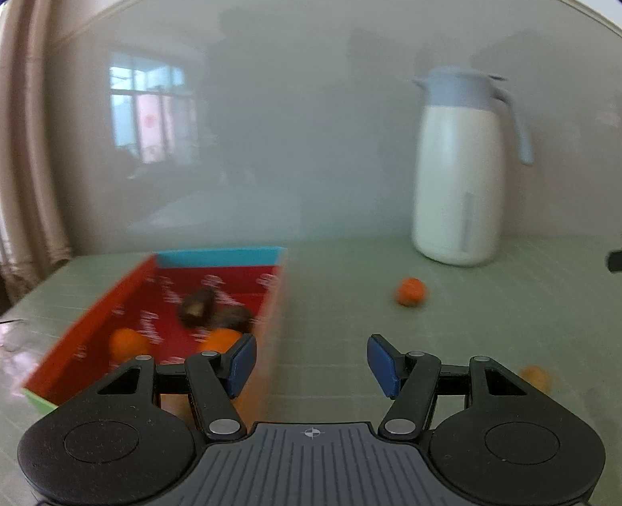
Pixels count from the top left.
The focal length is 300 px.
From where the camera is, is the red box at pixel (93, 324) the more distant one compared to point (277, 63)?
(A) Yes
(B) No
(B) No
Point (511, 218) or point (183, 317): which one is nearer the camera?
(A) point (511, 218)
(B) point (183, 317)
(B) point (183, 317)
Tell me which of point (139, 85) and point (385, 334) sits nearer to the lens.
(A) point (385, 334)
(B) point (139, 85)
(A) point (385, 334)
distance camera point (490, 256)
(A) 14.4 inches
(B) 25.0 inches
(A) 14.4 inches
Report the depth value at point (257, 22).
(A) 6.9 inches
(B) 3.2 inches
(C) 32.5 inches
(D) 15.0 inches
(D) 15.0 inches
